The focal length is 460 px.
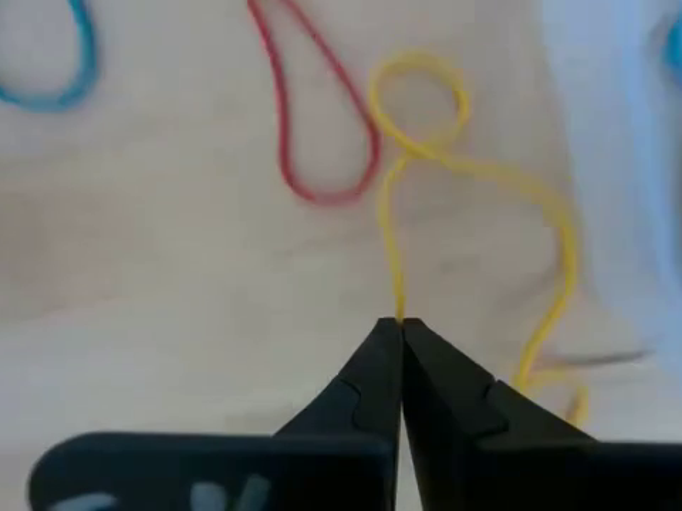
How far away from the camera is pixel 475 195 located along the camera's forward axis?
0.428 ft

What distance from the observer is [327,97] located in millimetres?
130

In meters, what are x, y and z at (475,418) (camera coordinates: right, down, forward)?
(0.018, 0.022, 0.062)

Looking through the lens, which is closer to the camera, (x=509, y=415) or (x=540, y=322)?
(x=509, y=415)

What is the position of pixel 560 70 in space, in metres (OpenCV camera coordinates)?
(0.058, -0.049, 0.121)

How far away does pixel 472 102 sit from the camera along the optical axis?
12.6 cm

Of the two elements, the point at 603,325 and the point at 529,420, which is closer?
the point at 529,420

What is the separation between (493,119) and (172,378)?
0.13m

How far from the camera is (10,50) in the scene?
13.8 cm

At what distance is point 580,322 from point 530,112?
0.205ft

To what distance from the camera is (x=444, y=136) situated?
5.05 inches

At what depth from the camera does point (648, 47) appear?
118 mm

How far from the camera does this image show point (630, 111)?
0.397ft

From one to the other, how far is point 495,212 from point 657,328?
0.193 ft

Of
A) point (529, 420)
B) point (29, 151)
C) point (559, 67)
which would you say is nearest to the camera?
point (529, 420)

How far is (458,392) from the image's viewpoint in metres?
0.07

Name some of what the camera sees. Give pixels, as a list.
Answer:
- red band (316, 128)
- yellow rubber band (451, 161)

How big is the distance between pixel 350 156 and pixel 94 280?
93 millimetres
